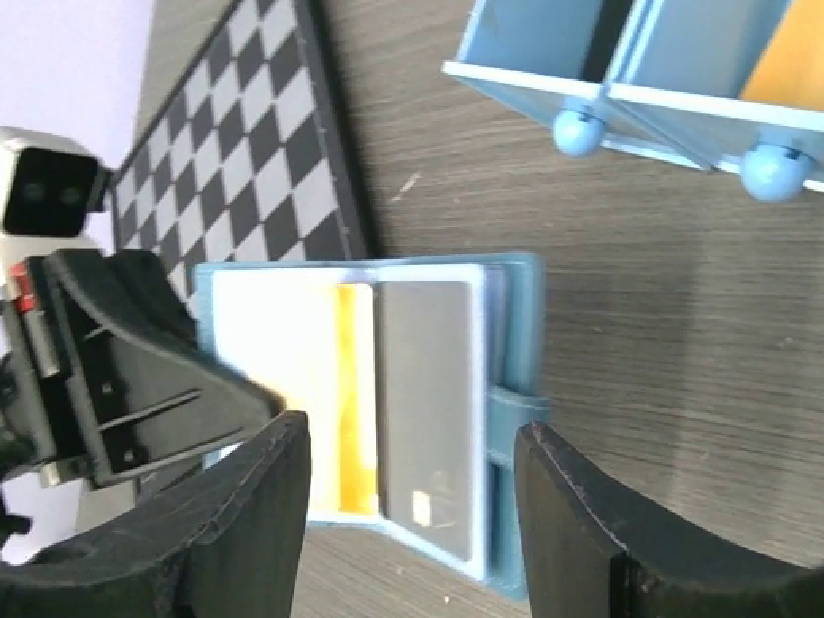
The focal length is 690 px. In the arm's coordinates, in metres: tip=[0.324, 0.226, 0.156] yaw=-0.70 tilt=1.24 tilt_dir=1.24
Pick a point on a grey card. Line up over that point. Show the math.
Grey card: pixel (429, 418)
Where the gripper would land: (703, 459)
Offset right in the picture ~ -0.047 m
Offset up in the picture ~ 0.010 m
Picture right, in the arm's axes = (cos(yaw), sin(yaw)) = (cos(-0.70), sin(-0.70)) = (0.765, -0.644)
Picture up, in the arm's axes = (-sin(yaw), cos(yaw)) = (0.644, 0.765)
Move = offset right * picture right + offset up * picture up = -0.047 * (0.765, -0.644) + 0.010 * (0.644, 0.765) = (-0.030, 0.038) m
New position = tip + move = (0.324, 0.226) + (-0.030, 0.038) = (0.294, 0.264) m
Distance to move = sqrt((-0.030)**2 + 0.038**2) = 0.048 m
Lined up before the move (within 0.02 m)? 0.048 >= 0.02, so no
